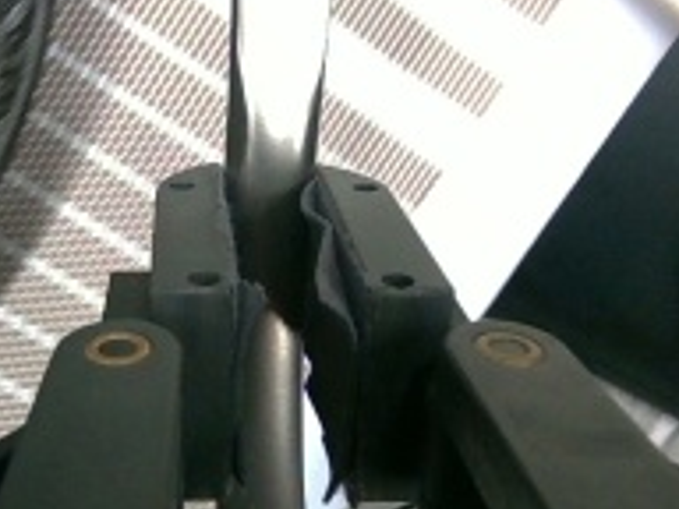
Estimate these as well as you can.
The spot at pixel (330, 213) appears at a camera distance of ten centimetres.
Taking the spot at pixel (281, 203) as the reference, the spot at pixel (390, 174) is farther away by seven centimetres.
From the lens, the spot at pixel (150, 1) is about fifteen centimetres away.
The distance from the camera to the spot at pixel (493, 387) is seven centimetres.
